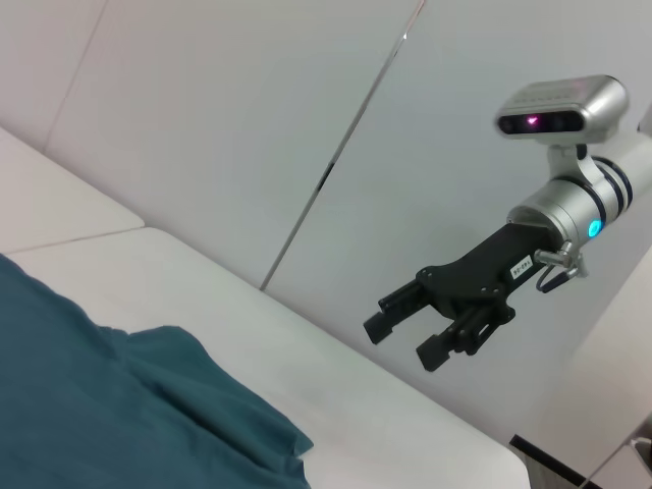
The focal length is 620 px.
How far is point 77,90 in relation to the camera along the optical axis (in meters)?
0.877

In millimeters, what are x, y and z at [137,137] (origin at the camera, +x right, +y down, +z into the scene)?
(-252, -154, 866)

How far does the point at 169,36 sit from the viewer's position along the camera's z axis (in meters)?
0.832

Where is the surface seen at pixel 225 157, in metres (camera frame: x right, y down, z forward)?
(-0.126, -0.123, 0.838)

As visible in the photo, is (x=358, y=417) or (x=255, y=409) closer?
(x=255, y=409)

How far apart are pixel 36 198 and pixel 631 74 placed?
0.702 metres

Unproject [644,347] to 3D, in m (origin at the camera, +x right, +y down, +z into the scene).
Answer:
(1.277, 0.393, 2.462)

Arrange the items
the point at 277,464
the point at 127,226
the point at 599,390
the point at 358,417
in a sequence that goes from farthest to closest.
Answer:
the point at 599,390 > the point at 127,226 > the point at 358,417 > the point at 277,464

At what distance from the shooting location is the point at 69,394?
1.491 ft

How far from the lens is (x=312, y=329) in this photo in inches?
32.02

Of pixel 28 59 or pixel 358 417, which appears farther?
pixel 28 59

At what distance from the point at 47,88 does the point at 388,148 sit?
49.5cm

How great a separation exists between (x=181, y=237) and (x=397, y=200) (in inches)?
12.06

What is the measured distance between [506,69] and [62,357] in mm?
569

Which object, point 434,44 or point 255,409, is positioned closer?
point 255,409

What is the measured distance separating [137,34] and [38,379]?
54.9 cm

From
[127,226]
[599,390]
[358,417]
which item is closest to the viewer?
[358,417]

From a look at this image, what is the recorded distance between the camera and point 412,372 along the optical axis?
81.8 centimetres

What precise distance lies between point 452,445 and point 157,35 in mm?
642

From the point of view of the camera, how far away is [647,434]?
253.1 cm

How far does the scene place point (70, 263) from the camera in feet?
2.108

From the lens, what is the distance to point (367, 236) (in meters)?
0.806

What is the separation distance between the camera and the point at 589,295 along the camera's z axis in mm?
751
